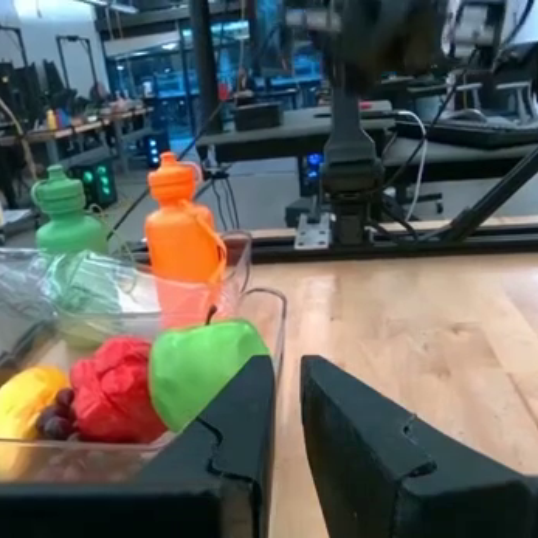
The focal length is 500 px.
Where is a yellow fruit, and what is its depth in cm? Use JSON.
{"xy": [6, 416], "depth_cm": 38.0}
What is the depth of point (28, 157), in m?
4.49
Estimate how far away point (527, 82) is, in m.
3.75
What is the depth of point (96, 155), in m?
4.98
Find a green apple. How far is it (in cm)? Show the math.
Location: (199, 355)
Endpoints: (152, 398), (243, 320)
Apparent span = sqrt((243 - 152)^2 + (398 - 320)^2) = 120 px
Real span ≈ 7.0 cm
Distance from the camera = focal length * real span / apparent span = 500 * 7.0 / 120 = 29.2 cm
